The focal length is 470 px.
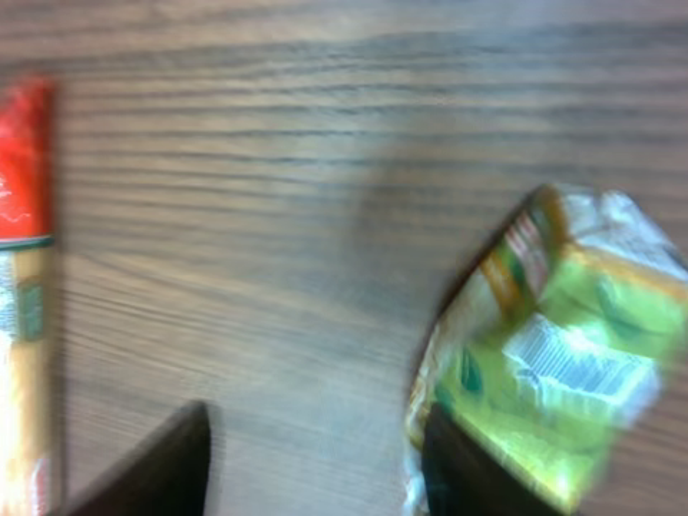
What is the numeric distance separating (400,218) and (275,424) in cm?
11.5

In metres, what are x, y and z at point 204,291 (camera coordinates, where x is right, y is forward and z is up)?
(-0.061, 0.200, -0.015)

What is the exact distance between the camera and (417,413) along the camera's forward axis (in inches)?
7.84

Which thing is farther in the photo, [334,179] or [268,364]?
[268,364]

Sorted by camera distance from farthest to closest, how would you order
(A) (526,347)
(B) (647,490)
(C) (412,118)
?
(B) (647,490) → (C) (412,118) → (A) (526,347)

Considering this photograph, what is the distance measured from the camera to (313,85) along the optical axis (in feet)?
0.546

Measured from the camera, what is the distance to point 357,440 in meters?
0.214

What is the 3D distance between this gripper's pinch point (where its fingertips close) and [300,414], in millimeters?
126

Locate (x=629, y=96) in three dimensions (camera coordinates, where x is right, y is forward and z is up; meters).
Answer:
(0.092, 0.155, 0.052)

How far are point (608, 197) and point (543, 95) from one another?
0.042 metres

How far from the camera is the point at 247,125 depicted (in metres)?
0.174

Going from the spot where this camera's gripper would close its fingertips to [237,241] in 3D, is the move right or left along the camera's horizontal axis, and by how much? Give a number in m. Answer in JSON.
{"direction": "left", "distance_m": 0.038}

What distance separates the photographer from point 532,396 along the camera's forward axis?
0.141m

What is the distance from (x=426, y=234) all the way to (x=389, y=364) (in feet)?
0.194

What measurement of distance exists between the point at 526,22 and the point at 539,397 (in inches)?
4.62

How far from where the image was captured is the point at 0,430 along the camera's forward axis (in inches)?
8.36

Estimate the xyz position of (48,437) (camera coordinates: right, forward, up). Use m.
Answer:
(-0.155, 0.233, -0.095)

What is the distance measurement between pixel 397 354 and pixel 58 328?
0.165m

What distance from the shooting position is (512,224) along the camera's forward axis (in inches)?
6.81

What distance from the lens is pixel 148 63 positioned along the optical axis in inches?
6.76

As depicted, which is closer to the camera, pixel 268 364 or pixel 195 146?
pixel 195 146

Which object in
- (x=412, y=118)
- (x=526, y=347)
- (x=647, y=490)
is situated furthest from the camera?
(x=647, y=490)

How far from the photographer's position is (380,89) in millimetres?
164

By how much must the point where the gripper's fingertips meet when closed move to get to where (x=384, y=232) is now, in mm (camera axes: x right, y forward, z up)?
(22, 86, 44)

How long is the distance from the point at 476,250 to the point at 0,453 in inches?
9.57

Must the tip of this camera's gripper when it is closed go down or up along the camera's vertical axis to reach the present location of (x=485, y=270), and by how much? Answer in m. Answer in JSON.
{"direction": "up", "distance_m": 0.030}

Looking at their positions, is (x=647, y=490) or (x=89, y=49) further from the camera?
(x=647, y=490)
